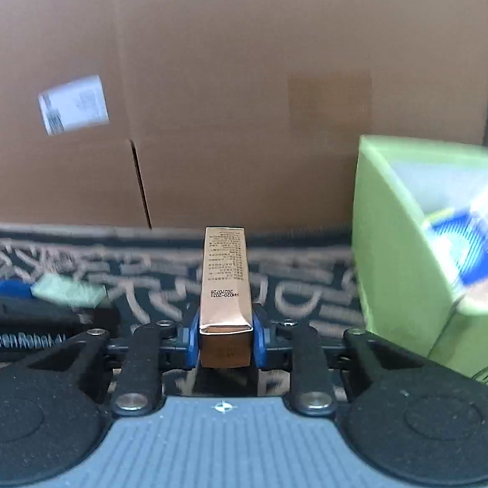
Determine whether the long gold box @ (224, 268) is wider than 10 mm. yes
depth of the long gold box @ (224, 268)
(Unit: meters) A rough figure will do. 0.14 m
